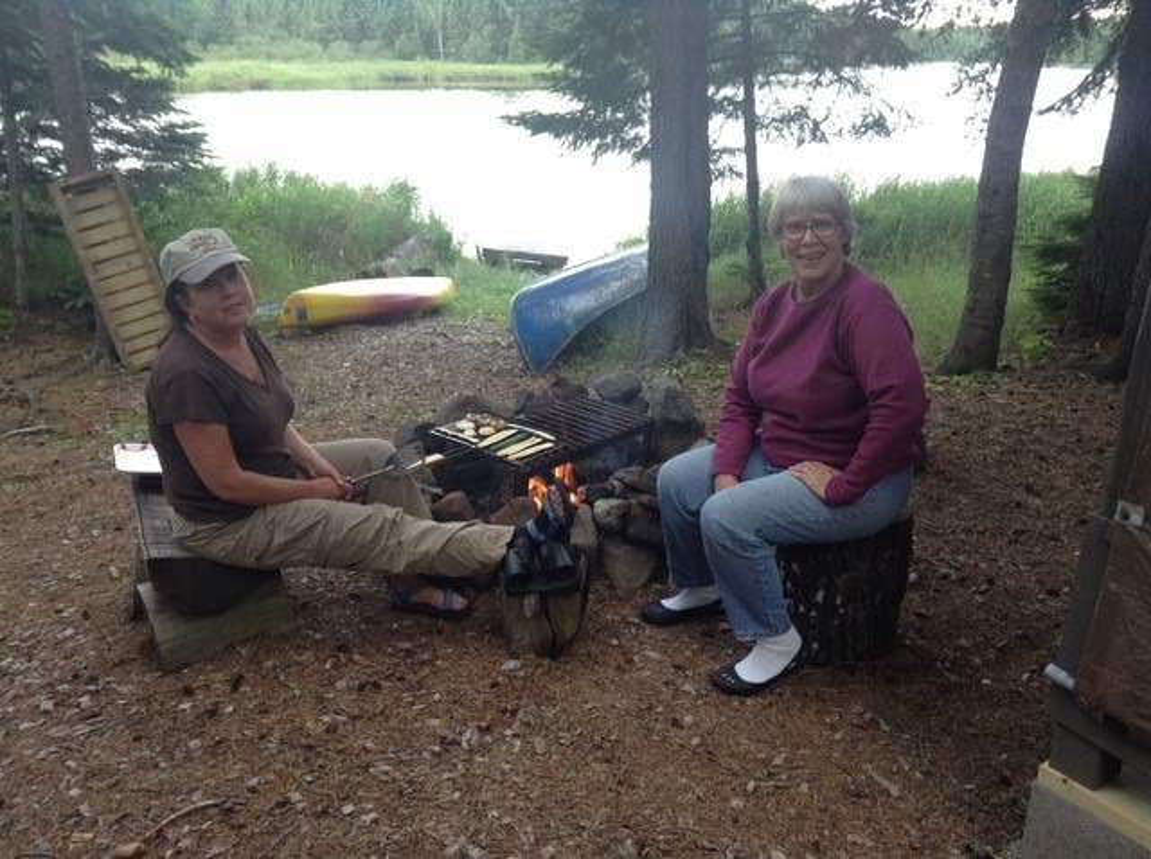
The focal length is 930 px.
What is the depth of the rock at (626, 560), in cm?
370.1
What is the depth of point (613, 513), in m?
3.689
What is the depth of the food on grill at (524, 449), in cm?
401.6
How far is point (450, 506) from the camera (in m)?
3.857
